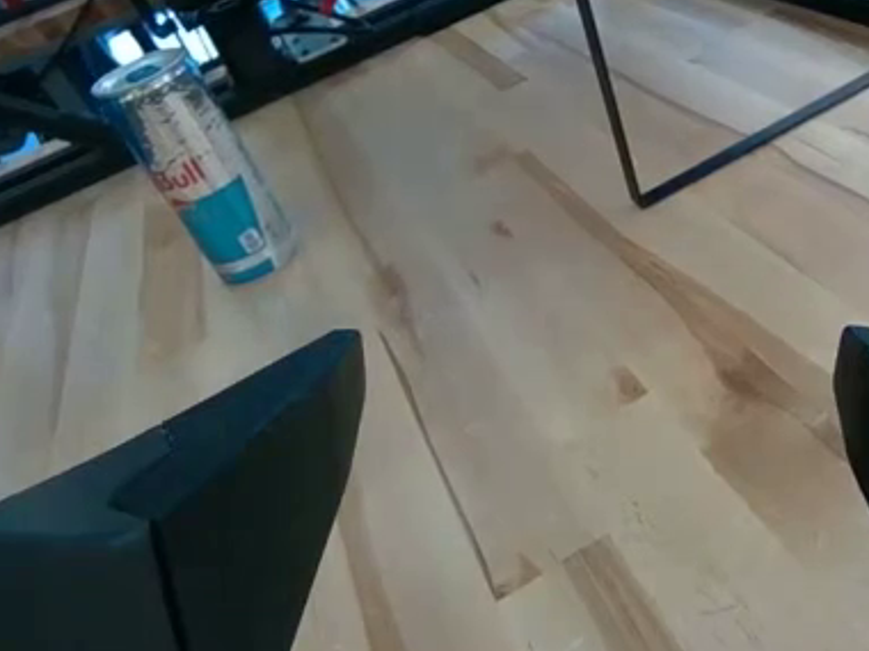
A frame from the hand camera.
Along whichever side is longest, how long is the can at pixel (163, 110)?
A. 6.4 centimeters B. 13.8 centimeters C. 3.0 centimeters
B. 13.8 centimeters
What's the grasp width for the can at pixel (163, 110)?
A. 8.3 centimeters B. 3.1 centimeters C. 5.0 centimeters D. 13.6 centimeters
C. 5.0 centimeters
